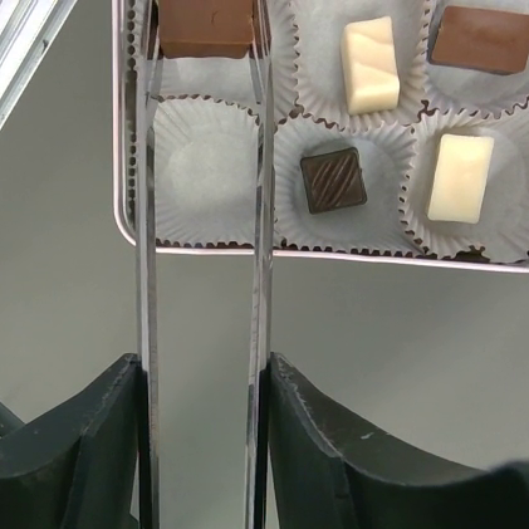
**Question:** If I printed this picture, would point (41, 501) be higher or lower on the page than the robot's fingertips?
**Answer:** Lower

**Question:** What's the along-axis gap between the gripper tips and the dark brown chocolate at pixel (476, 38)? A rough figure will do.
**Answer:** About 13 cm

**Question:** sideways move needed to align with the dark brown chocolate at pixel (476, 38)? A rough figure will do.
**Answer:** Right: 11 cm

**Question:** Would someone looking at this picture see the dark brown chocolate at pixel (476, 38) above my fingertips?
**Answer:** Yes

